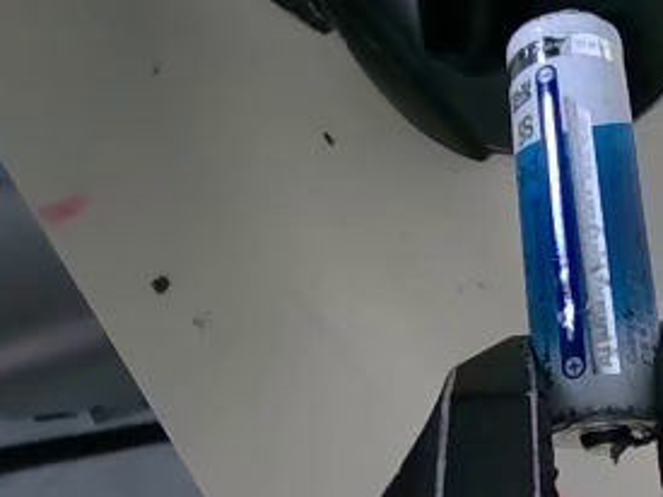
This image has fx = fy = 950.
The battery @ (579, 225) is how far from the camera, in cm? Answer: 9.6
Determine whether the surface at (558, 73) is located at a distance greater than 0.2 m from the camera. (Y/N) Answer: N
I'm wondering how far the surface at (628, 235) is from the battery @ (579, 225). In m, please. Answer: 0.005
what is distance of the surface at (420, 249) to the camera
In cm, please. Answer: 14.8
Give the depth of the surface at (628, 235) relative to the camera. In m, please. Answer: 0.096
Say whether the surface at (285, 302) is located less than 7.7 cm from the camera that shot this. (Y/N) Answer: N
